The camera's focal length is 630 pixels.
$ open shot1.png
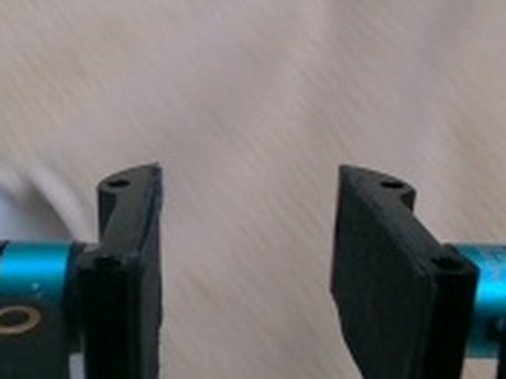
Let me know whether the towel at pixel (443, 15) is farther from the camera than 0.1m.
Yes
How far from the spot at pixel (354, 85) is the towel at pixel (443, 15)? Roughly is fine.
Approximately 0.06m
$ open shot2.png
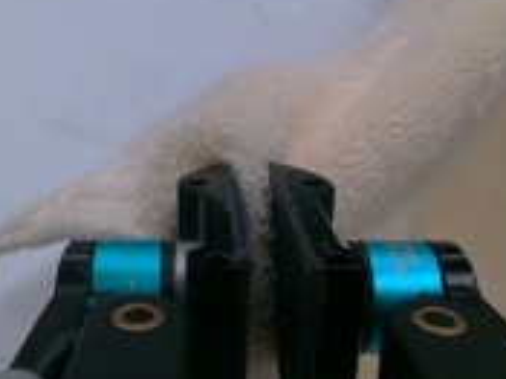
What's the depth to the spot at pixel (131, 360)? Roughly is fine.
Approximately 0.06m
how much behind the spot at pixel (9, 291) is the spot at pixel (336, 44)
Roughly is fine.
Approximately 0.12m
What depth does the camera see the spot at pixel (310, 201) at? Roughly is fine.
Approximately 0.10m
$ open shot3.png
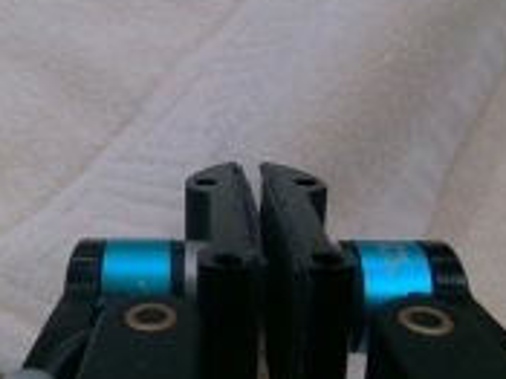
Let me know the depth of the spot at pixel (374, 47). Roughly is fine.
Approximately 0.19m
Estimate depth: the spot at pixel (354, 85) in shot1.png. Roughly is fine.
Approximately 0.22m
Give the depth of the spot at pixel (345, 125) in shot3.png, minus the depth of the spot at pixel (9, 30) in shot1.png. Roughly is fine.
-0.03m
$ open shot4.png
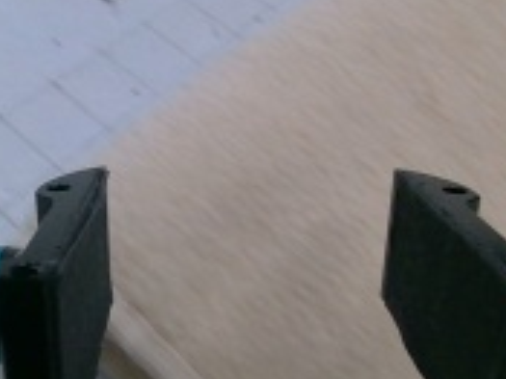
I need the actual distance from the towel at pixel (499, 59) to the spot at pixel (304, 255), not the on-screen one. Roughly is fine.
Approximately 0.11m
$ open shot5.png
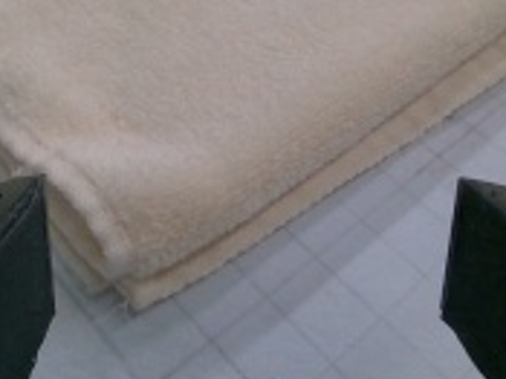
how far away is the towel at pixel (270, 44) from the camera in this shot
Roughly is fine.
Approximately 0.19m
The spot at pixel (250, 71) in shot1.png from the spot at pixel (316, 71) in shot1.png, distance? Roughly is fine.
Approximately 0.02m
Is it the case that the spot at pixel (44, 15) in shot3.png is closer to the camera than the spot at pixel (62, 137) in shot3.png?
No
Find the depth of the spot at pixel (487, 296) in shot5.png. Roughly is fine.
Approximately 0.10m
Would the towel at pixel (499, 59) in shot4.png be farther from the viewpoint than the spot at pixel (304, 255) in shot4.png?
Yes
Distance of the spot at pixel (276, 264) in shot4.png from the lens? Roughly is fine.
Approximately 0.16m
